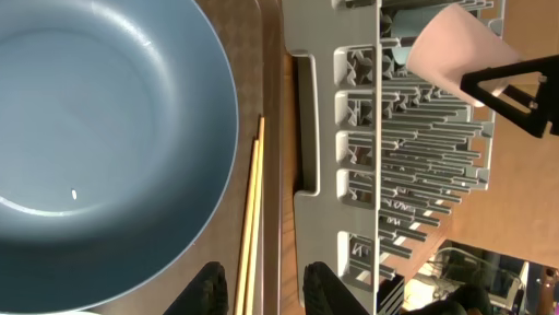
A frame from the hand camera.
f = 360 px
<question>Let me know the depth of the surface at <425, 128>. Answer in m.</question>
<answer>0.466m.</answer>
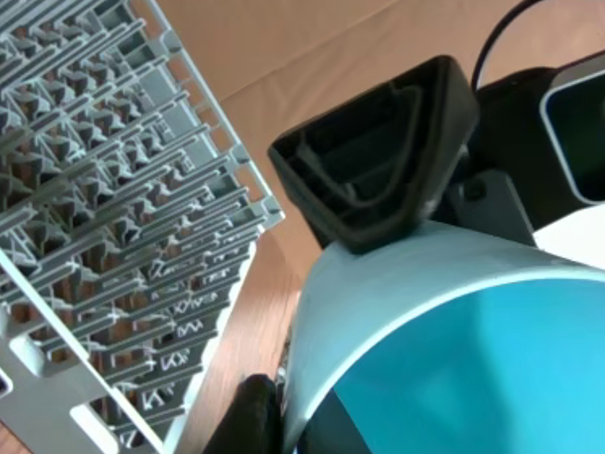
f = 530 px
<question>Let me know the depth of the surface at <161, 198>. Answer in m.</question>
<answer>0.698m.</answer>
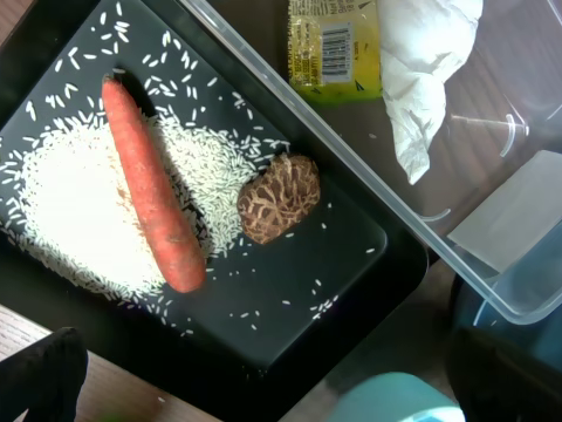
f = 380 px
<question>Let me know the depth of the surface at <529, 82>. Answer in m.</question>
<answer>0.278m.</answer>
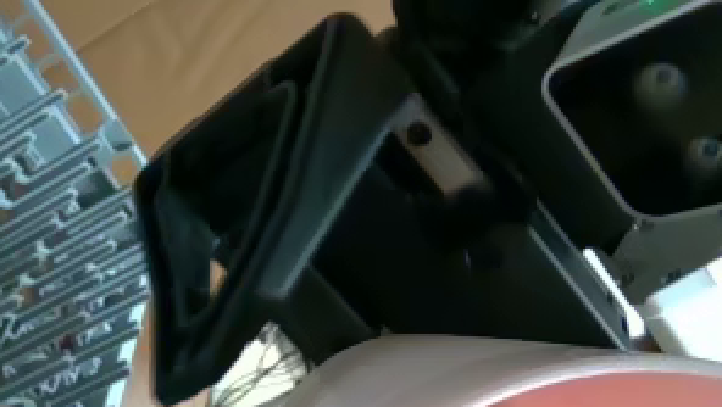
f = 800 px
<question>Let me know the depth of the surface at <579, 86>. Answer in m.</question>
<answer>0.173m.</answer>
